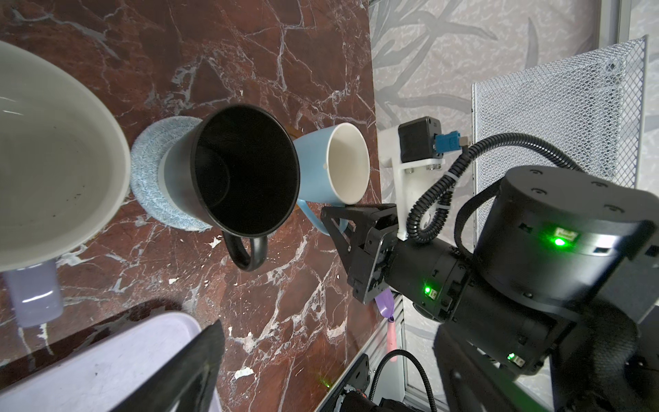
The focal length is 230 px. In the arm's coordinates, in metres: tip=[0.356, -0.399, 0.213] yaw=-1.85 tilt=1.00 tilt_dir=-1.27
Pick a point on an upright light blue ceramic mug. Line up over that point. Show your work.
Upright light blue ceramic mug: at (321, 167)
Going straight down, the gripper lands at: (161, 265)
Gap right in the picture ≈ 0.105 m
Gap up in the picture ≈ 0.088 m
Picture right, in the arm's axes = (cos(yaw), sin(yaw)) = (cos(-1.85), sin(-1.85)) = (-0.276, -0.961)
Picture up, in the arm's axes = (-sin(yaw), cos(yaw)) = (0.961, -0.276)
Move = gap right × picture right + gap up × picture up = 0.105 × (-0.276, -0.961) + 0.088 × (0.961, -0.276) = (0.056, -0.125) m
Goal = tip + move = (0.356, -0.399) + (0.056, -0.125) = (0.412, -0.524) m
Length of the move = √(0.056² + (-0.125)²) = 0.137 m
Lined up to begin with (within 0.02 m)? 0.137 ≥ 0.02, so no
